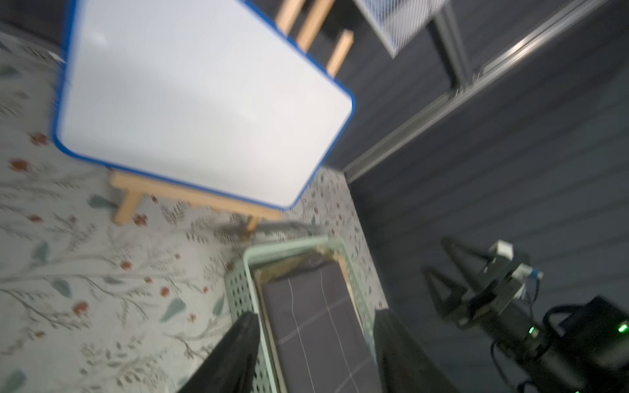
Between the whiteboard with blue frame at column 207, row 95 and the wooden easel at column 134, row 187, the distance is 13.0 cm.
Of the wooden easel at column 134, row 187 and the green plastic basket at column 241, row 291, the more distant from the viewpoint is the green plastic basket.
